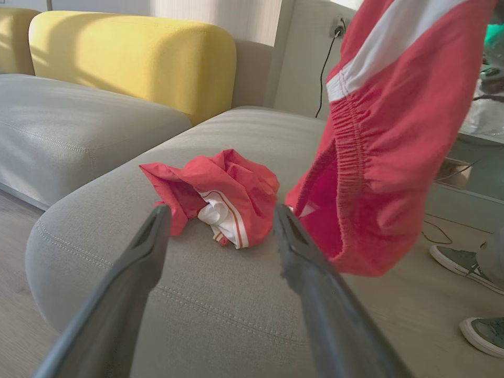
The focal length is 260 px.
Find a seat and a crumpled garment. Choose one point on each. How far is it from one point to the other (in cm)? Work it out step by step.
Seat: pixel (209, 293), depth ≈ 33.5 cm
Crumpled garment: pixel (231, 183), depth ≈ 35.7 cm
Offset in the image plane ≈ 14.6 cm
Depth offset = 35.7 - 33.5 = 2.2 cm
Distance = sqrt(offset in the image plane^2 + depth offset^2) = sqrt(14.6^2 + 2.2^2) = 14.8 cm
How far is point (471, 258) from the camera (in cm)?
89.9
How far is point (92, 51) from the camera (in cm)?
116.5
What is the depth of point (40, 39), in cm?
128.1
